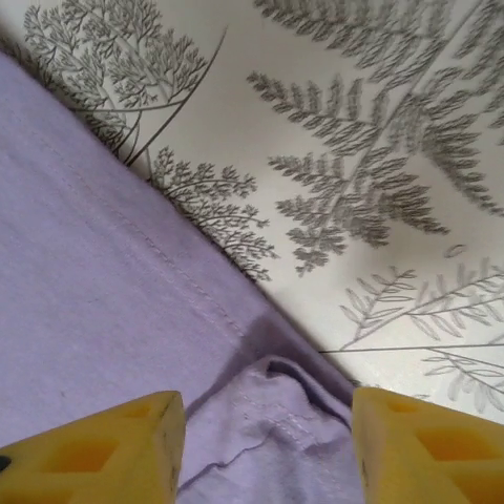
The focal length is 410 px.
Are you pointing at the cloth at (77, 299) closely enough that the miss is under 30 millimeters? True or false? false
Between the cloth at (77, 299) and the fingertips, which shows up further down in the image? the fingertips
